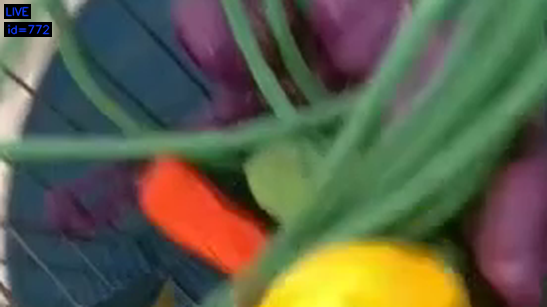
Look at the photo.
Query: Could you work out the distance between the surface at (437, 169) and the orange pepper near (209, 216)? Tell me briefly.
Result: ~11.5cm
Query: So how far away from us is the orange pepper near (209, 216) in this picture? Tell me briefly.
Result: Somewhere near 26.0cm.
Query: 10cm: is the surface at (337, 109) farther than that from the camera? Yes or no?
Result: Yes.
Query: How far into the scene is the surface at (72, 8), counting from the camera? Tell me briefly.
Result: Its depth is about 39.6cm.
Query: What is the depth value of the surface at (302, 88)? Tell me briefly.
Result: Roughly 24.6cm.
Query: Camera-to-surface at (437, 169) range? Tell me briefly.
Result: 17.2cm, roughly.
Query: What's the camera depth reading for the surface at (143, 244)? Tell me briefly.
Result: It's about 30.2cm away.
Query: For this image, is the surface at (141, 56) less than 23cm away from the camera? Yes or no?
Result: No.
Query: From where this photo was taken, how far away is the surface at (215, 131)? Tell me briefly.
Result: Approximately 27.5cm.
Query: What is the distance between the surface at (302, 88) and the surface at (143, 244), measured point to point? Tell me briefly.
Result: It comes to 11.3cm.
